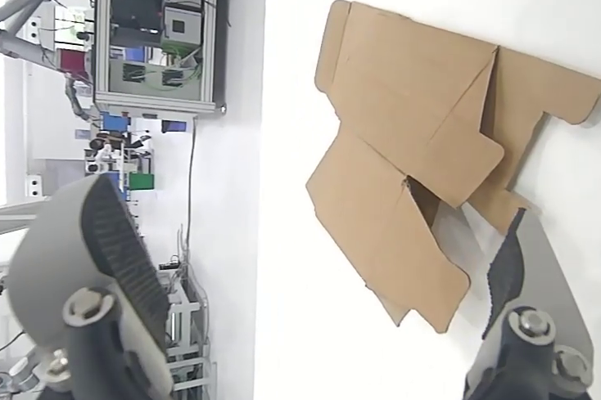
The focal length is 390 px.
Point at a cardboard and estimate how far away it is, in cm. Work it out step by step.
Position in the image: (440, 114)
Endpoints: (384, 306), (471, 37)
Span in the image = √((471 − 384)² + (306 − 37)²) = 283 px
Real span ≈ 15.5 cm
Distance = focal length × real span ÷ span in the image = 390 × 15.5 ÷ 283 = 21.4 cm
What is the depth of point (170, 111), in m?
2.909
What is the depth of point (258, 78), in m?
2.363
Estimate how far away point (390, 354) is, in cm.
27.6
